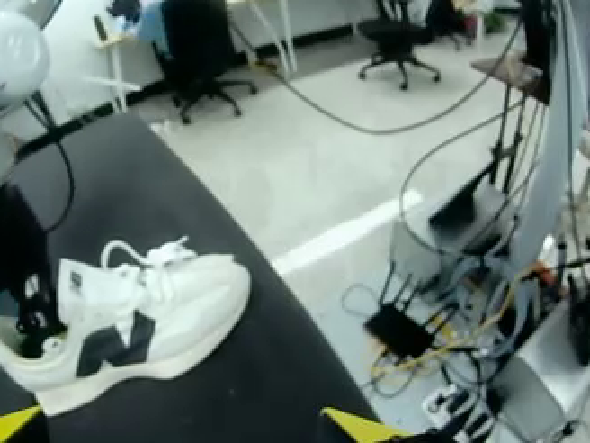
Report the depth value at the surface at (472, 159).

78.9 in

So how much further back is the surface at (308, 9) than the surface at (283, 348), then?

127.9 in

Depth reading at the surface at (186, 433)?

12.3 in

